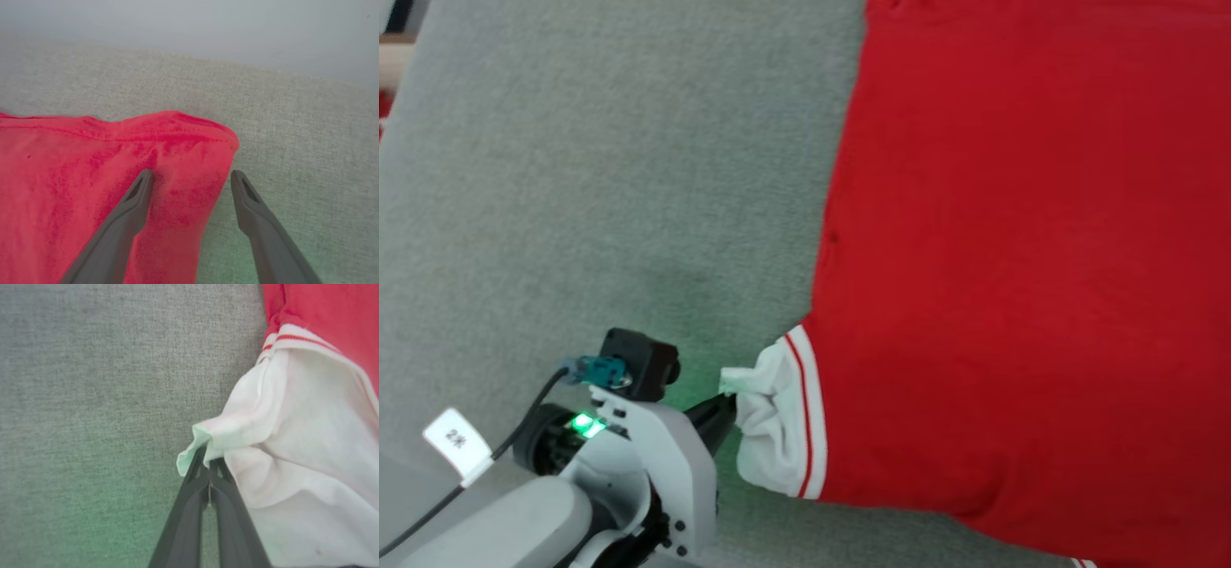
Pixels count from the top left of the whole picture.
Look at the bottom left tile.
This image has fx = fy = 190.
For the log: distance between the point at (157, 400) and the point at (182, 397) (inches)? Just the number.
0.5
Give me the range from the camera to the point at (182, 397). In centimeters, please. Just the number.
9.9
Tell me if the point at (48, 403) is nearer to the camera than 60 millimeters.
no
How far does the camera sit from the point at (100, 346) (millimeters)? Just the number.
94
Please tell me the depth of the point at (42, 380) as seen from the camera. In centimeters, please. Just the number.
9.4
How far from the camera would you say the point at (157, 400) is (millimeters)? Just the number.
98
